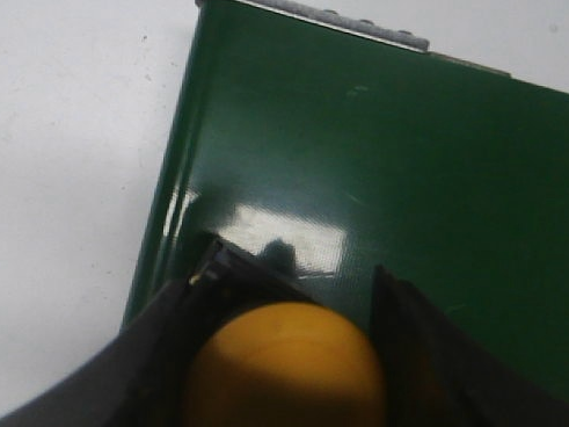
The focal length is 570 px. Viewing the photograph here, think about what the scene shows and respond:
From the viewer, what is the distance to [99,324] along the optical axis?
248mm

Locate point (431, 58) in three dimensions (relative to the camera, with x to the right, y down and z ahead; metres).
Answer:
(0.051, -0.054, 0.197)

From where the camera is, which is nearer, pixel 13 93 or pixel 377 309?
pixel 377 309

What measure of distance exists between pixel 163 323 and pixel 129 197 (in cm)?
15.6

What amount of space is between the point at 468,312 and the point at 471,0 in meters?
0.159

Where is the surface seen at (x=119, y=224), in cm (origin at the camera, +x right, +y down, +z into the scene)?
(-7.2, 0.5, 24.9)

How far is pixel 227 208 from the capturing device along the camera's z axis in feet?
0.615

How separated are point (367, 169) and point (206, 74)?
2.49 inches

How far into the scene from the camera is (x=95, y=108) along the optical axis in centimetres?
24.7

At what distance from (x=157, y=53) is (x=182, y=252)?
110 millimetres

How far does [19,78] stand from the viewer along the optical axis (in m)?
0.243

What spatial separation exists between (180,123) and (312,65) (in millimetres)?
49

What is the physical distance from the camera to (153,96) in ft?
0.825

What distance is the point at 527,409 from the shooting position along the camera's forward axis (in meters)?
0.076

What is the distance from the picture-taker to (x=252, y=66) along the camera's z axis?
0.188m

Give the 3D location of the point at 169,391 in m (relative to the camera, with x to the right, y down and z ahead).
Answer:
(-0.020, 0.030, 0.099)

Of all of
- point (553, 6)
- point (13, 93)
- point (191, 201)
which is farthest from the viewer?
point (553, 6)

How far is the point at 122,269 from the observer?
24.9 centimetres

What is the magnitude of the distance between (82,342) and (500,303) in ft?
0.555

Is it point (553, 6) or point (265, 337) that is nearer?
point (265, 337)

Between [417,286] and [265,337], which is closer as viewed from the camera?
[265,337]

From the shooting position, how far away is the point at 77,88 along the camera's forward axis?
246 millimetres

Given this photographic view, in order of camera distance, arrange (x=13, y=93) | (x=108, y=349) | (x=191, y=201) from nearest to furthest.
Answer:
1. (x=108, y=349)
2. (x=191, y=201)
3. (x=13, y=93)
